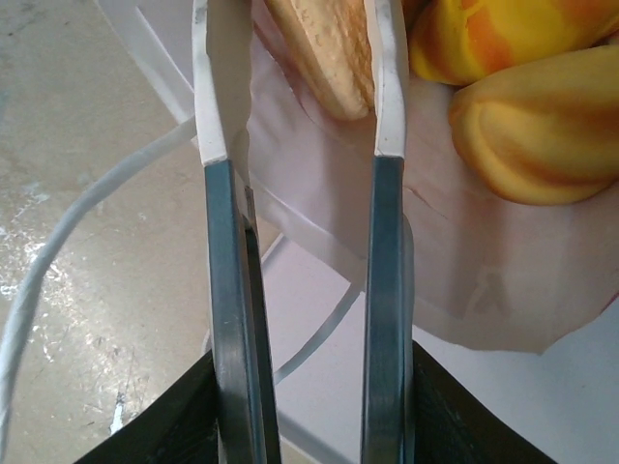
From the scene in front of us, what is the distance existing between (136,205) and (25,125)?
0.279 ft

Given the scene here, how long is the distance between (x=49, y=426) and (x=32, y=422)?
0.036 ft

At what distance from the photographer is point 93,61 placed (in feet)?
0.792

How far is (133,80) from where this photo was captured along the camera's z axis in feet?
0.802

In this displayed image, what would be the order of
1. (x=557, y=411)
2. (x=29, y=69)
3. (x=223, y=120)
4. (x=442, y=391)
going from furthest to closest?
(x=557, y=411)
(x=29, y=69)
(x=223, y=120)
(x=442, y=391)

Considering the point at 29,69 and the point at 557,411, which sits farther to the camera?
the point at 557,411

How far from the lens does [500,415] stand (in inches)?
10.68

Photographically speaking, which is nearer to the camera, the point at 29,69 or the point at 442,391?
the point at 442,391

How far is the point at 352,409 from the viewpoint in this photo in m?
0.259

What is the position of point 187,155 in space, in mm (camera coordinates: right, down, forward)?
(-80, -49, 248)

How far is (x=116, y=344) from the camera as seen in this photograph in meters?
0.246

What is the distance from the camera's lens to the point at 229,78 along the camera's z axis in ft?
0.323

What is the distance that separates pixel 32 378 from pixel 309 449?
0.612 feet

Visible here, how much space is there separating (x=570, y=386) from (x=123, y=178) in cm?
34.8

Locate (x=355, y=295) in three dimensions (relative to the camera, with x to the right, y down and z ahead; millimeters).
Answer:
(31, 44, 258)

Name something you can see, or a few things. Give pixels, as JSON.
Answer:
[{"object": "pale tan loaf", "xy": [324, 58]}, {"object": "oval bun", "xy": [543, 135]}, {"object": "white cord handle", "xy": [90, 195]}]

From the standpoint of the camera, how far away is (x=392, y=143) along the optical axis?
0.281 feet

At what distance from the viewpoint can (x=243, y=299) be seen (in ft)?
0.262
